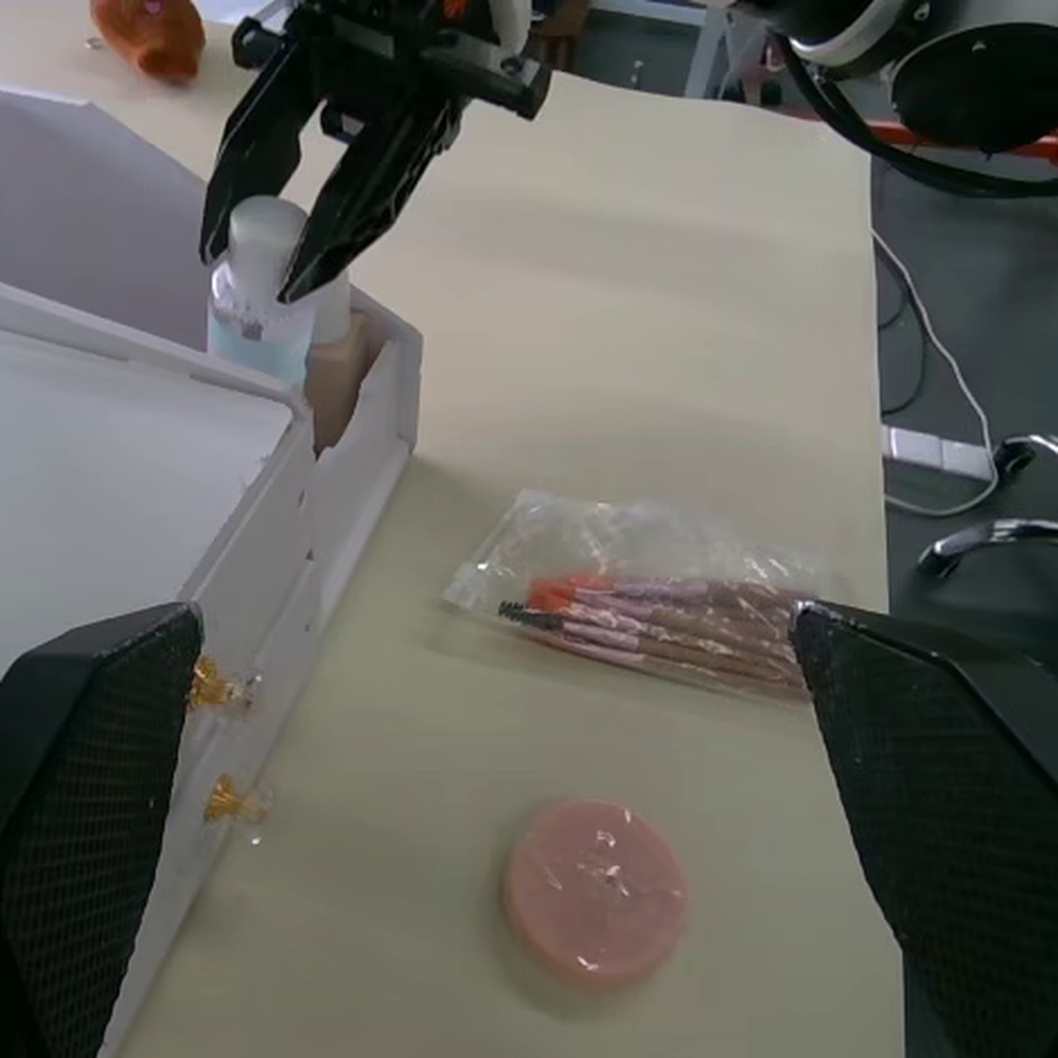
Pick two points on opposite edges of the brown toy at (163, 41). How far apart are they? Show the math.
Actual size ≈ 7.0 cm
Edge pixels: (107, 41), (204, 41)
Size in pixels = 204 − 107 = 97 px
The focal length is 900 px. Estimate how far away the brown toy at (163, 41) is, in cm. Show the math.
Depth = focal length × actual size / size in pixels = 900 × 7.0 / 97 = 64.9 cm
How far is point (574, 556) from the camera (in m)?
0.37
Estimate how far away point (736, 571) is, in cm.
36.1
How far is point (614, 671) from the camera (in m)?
0.33
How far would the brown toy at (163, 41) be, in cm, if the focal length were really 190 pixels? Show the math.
Depth = focal length × actual size / size in pixels = 190 × 7.0 / 97 = 13.7 cm
